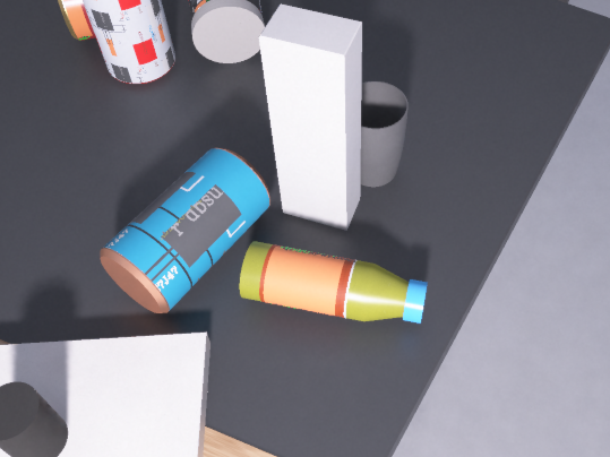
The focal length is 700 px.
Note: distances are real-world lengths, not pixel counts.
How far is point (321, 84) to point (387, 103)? roughly 0.143m
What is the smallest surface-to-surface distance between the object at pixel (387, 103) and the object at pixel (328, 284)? roughly 0.087m
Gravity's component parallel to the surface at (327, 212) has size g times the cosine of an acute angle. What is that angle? roughly 0 deg
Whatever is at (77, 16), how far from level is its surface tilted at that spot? roughly 80 deg
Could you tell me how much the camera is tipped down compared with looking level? roughly 56 deg
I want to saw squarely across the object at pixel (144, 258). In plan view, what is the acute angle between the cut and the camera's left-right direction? roughly 42 deg
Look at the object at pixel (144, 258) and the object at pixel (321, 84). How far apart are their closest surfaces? roughly 0.009m
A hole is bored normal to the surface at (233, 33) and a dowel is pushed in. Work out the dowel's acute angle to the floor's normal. roughly 90 deg
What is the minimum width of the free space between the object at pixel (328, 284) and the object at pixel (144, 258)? roughly 0.015m
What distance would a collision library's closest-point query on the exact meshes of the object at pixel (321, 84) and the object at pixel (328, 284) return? roughly 0.041m
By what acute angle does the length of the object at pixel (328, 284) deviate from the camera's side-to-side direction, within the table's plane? roughly 15 deg
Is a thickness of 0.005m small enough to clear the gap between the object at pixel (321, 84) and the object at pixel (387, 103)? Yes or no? yes
